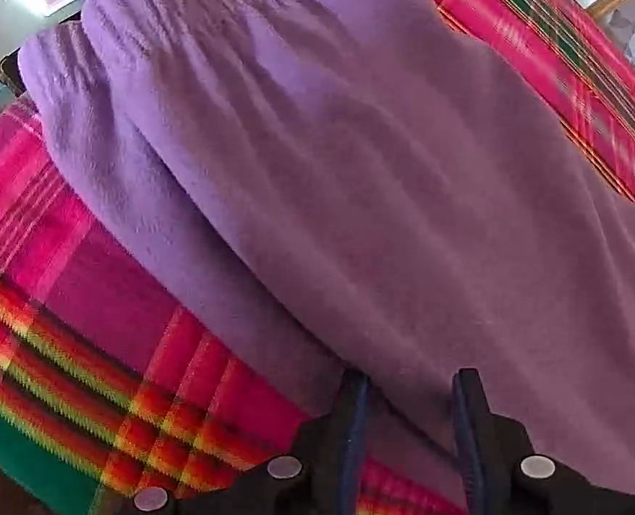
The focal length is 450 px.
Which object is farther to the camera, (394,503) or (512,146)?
(512,146)

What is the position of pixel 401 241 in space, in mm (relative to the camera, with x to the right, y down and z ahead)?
(25, -5, 130)

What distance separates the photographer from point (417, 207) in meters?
0.14

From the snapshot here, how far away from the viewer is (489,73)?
0.17 metres

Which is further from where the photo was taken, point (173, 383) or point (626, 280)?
point (626, 280)

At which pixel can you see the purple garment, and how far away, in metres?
(388, 162), 0.137 metres

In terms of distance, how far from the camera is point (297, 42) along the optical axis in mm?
135

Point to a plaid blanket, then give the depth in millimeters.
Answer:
[55, 336], 102 millimeters

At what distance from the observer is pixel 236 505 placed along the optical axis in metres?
0.07

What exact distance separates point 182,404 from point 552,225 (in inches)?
6.15

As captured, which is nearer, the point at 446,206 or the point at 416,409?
the point at 416,409

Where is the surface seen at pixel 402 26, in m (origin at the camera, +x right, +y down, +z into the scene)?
(0.030, -0.091, 0.155)

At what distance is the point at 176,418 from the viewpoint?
109 millimetres

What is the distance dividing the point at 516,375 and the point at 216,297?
0.10 metres

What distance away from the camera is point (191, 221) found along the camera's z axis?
117 mm

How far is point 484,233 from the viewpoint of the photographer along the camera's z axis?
0.497 feet

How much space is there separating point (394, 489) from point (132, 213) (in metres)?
0.11

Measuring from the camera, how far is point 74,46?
115mm

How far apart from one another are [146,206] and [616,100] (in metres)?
0.49
